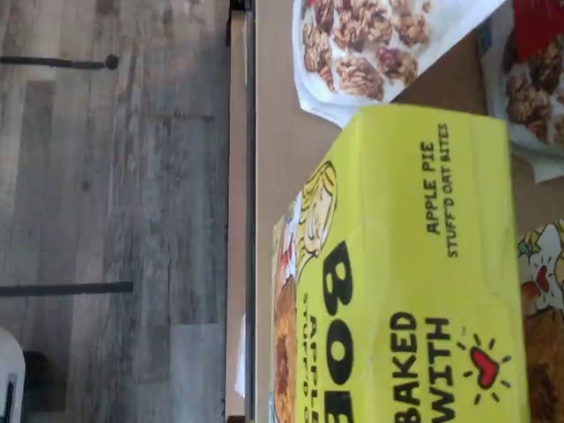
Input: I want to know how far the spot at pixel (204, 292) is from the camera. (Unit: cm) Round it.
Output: 100 centimetres
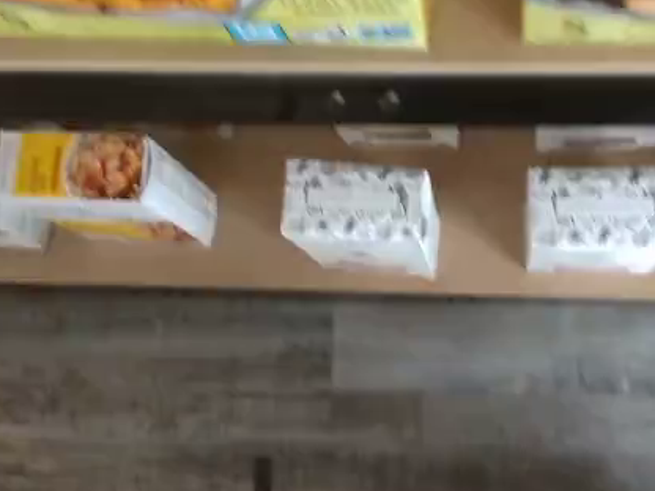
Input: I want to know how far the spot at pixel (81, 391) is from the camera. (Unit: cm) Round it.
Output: 109 centimetres
